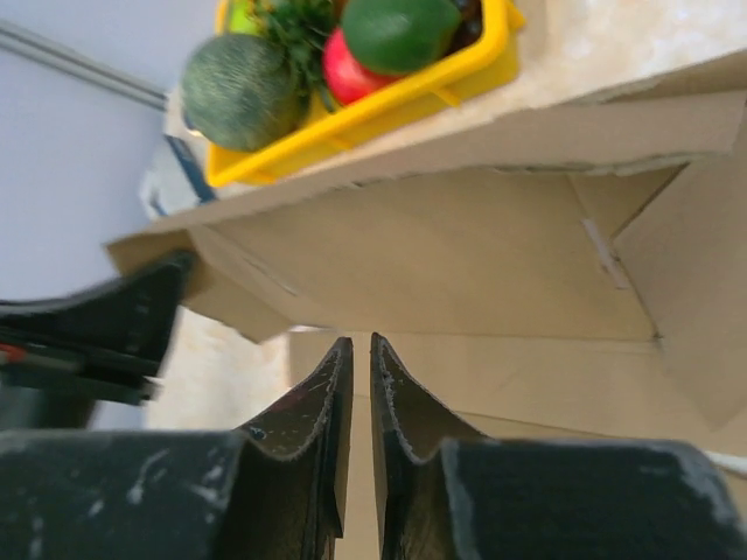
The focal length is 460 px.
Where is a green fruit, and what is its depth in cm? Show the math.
Pixel: (395, 37)
Edges: (344, 37), (451, 37)
Size in the image = 451 − 344 = 107 px
True size ≈ 7.5 cm
Distance from the camera = focal length × true size / size in the image = 460 × 7.5 / 107 = 32.2 cm
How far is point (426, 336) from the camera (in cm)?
37.0
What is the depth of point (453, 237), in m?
0.233
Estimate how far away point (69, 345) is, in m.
0.257
